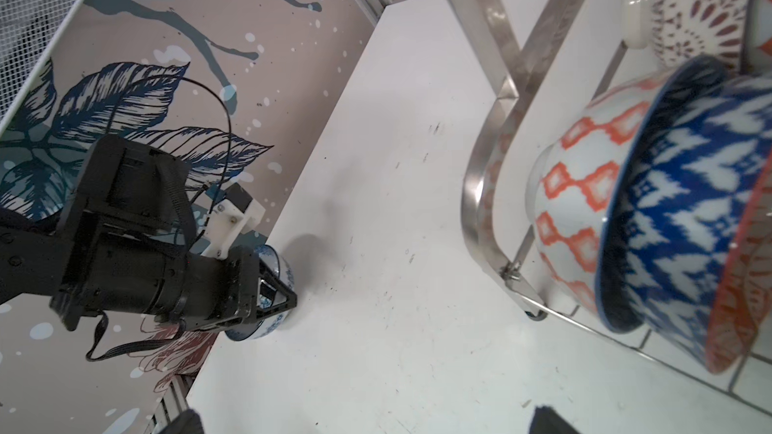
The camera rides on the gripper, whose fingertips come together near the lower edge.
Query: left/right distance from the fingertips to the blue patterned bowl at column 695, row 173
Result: Approximately 0.109 meters right.
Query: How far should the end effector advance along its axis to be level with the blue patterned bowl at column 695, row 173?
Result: 0.042 meters in the pointing direction.
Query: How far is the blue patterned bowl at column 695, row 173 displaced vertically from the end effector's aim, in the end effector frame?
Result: Should be 0.056 meters up.
